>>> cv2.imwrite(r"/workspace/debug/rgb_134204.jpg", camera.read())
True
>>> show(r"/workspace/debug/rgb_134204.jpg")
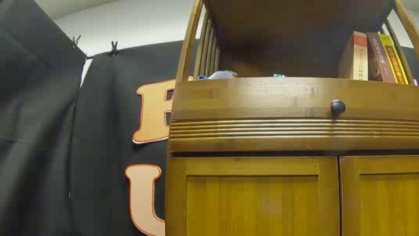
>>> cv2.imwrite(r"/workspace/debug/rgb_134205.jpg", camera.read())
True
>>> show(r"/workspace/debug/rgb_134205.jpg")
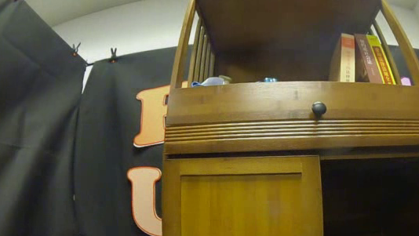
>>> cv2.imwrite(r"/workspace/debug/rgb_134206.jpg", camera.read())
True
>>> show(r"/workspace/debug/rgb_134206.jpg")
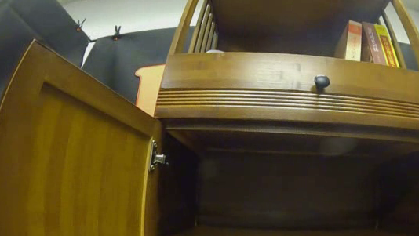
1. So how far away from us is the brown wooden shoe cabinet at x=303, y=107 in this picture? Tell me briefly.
376mm.
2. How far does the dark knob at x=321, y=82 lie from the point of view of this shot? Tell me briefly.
382mm.
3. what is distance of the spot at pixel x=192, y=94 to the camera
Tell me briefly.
417mm from the camera.
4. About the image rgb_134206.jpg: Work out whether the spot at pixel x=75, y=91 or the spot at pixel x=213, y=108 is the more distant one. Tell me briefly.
The spot at pixel x=213, y=108, by depth.
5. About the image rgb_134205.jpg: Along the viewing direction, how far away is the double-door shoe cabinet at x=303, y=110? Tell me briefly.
Roughly 447mm.
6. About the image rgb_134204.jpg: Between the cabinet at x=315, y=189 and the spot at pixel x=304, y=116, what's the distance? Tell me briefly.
Straight line: 142mm.
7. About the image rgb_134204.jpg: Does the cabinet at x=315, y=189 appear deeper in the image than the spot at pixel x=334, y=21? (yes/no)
no
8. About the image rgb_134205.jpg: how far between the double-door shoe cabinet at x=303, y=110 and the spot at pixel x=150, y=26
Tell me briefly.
2094mm or so.
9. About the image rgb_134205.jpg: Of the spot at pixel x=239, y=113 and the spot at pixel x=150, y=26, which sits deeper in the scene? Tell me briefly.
Probably the spot at pixel x=150, y=26.
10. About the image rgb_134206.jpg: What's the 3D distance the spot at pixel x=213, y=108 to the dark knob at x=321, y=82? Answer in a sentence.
The distance is about 184mm.
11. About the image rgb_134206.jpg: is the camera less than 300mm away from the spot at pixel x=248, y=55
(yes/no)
no
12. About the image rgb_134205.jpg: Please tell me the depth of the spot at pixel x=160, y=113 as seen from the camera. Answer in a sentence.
That's 1110mm.
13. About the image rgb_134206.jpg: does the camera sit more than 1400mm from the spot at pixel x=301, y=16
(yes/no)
no
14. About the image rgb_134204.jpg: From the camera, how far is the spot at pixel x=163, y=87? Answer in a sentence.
I'd say 1120mm.
